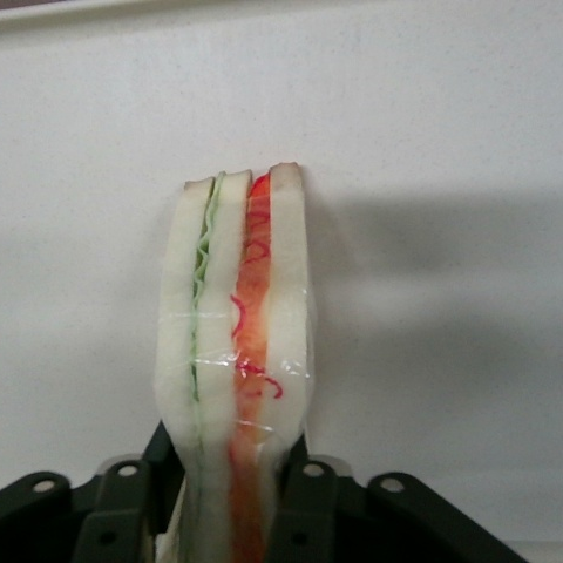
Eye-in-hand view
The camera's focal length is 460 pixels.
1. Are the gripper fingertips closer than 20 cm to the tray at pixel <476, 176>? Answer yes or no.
yes
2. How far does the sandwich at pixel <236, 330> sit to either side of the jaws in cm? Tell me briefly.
0.3 cm to the right, more or less.
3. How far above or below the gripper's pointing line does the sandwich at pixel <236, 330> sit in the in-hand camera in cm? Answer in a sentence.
Move 4.5 cm up.
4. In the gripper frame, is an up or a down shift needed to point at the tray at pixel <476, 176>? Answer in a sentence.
It's up.
